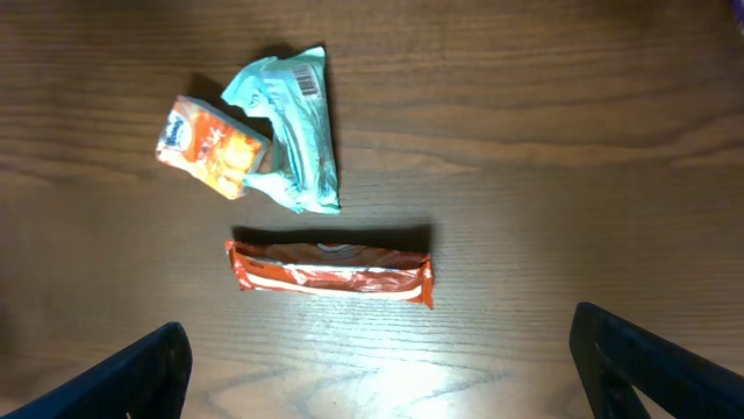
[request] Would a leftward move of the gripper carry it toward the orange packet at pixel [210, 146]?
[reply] yep
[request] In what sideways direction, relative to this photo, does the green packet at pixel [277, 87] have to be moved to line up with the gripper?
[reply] right
